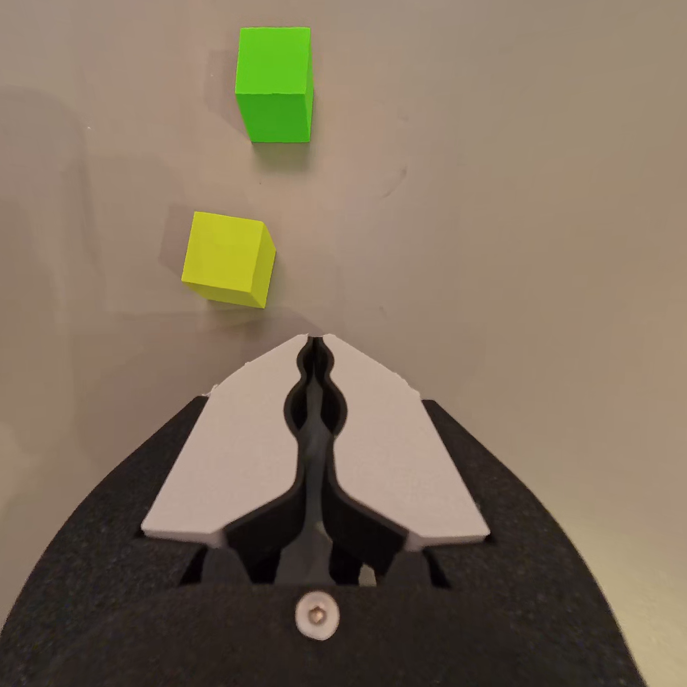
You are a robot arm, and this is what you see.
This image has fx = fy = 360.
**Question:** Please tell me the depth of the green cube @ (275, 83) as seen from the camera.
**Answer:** 5.2 inches

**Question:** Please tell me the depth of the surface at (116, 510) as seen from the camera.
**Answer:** 2.4 inches

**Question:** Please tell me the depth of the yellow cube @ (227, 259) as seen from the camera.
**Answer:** 4.9 inches

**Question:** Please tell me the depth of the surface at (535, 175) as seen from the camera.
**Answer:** 6.3 inches

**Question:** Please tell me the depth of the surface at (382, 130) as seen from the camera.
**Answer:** 6.3 inches

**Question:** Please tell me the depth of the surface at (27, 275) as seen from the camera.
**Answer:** 5.7 inches

